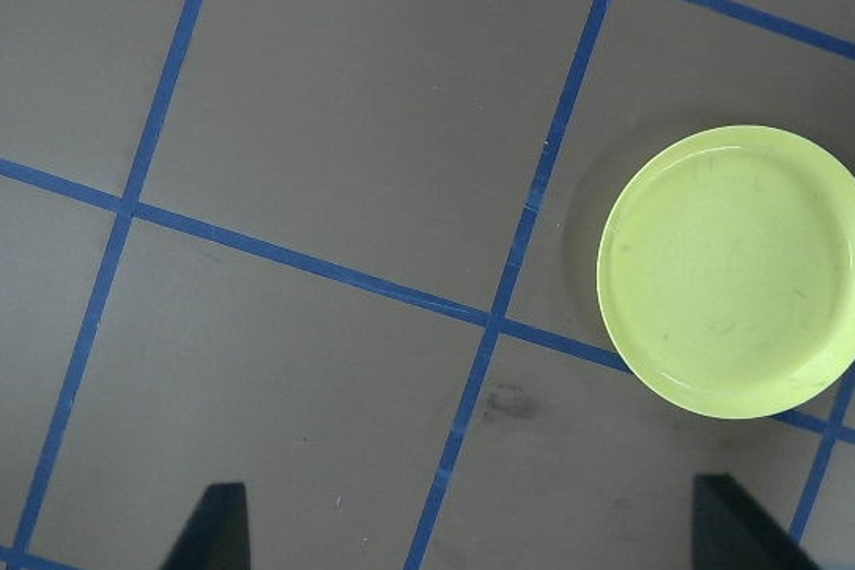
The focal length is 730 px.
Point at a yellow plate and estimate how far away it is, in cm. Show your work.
Location: (740, 274)
Edge pixels: (740, 126), (740, 418)
Size in the image = 418 - 126 = 292 px
Actual size ≈ 18.5 cm
Distance from the camera = focal length * actual size / size in the image = 730 * 18.5 / 292 = 46.2 cm
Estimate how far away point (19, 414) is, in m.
0.460
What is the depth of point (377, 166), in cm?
46.0
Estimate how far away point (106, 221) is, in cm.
45.6
